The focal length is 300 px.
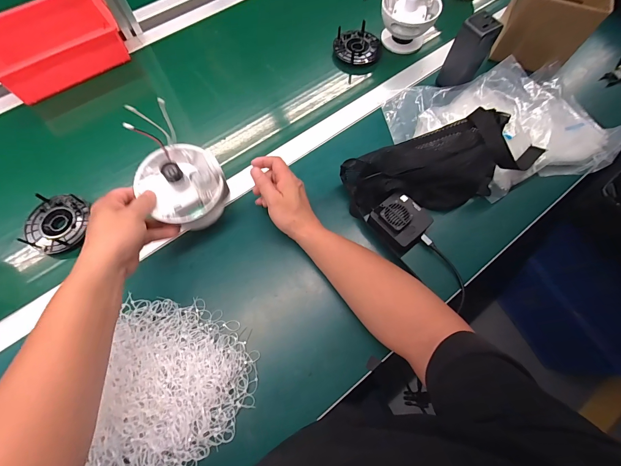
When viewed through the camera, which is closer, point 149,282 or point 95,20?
point 149,282

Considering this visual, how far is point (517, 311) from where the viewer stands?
1.016m

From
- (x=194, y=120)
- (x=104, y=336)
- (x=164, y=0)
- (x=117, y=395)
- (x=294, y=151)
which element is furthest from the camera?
(x=164, y=0)

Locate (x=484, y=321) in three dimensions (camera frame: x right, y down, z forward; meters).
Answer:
(0.681, 0.345, 1.168)

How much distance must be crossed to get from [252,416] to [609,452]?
1.158 feet

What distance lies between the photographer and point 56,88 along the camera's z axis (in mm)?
583

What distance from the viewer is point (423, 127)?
530 mm

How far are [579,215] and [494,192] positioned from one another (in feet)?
0.918

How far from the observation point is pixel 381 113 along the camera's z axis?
1.861 feet

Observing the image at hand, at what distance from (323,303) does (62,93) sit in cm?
66.6

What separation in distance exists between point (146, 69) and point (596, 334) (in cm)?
130.9

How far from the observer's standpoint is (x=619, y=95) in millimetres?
583

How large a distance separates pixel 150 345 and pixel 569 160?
2.253 ft

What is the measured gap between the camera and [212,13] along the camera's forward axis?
68.3 centimetres

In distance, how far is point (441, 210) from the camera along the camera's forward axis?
501 millimetres

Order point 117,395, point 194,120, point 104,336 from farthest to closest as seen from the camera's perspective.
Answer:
1. point 194,120
2. point 117,395
3. point 104,336

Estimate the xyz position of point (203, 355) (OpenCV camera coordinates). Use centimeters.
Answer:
(-14.6, 16.7, 41.0)

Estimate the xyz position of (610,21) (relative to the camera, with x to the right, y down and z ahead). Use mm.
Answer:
(595, -417, 587)

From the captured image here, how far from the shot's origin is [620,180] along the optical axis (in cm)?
47.5

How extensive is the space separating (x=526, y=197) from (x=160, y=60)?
77.0 cm

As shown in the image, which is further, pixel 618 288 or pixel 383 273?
pixel 618 288

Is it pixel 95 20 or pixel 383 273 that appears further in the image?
pixel 95 20

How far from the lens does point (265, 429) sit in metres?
0.392
